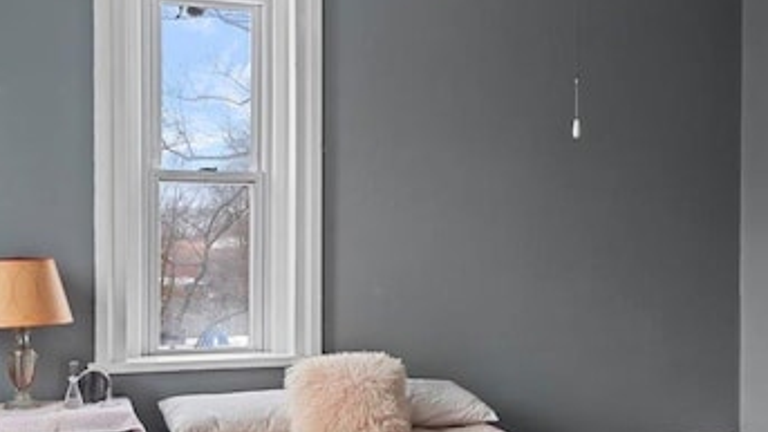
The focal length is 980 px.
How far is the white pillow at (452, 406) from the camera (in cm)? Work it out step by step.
Endpoints: (410, 413), (496, 413)
Actual span ~ 34.2 cm
Apparent span = 496 - 410 = 86 px
Depth = focal length * actual span / apparent span = 980 * 34.2 / 86 = 389.7 cm
